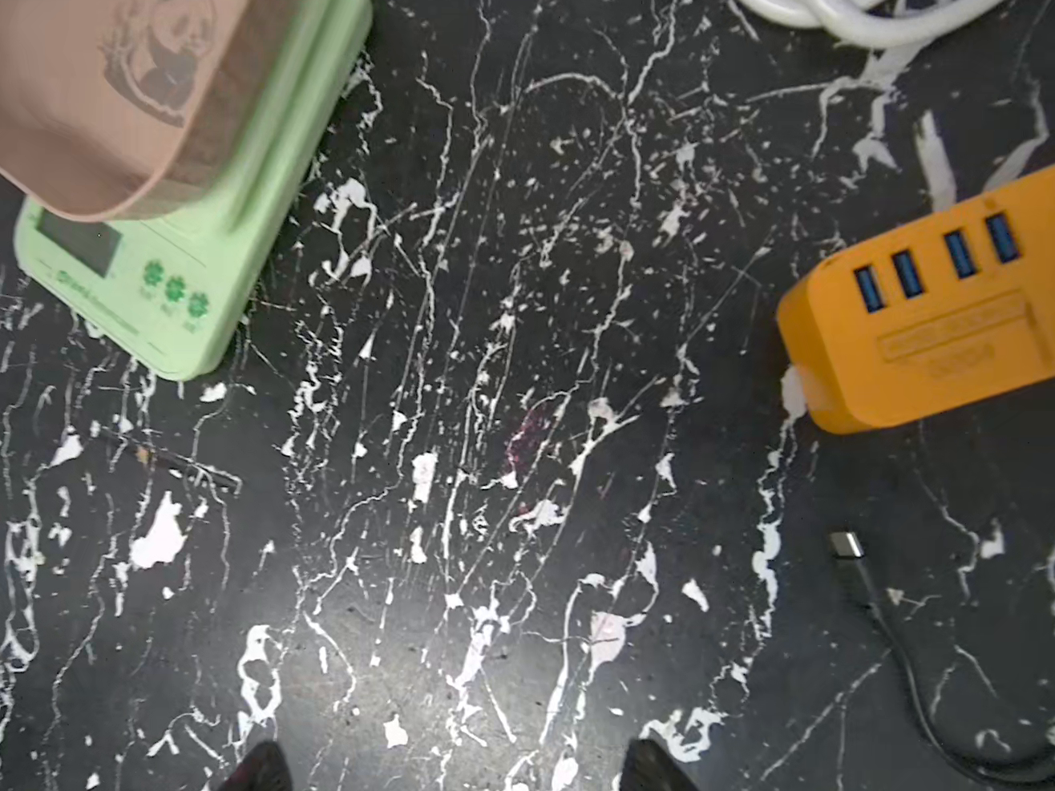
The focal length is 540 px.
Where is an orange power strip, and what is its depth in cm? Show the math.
Pixel: (975, 304)
Opposite edges: (962, 203), (1023, 386)
Size in the image = sqrt((1023 - 962)^2 + (386 - 203)^2) = 193 px
Actual size: about 4.9 cm
Depth = focal length * actual size / size in the image = 540 * 4.9 / 193 = 13.7 cm
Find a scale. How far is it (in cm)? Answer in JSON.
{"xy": [157, 280], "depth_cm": 24.1}
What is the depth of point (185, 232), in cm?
22.0
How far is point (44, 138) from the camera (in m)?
0.22
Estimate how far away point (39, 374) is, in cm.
29.4
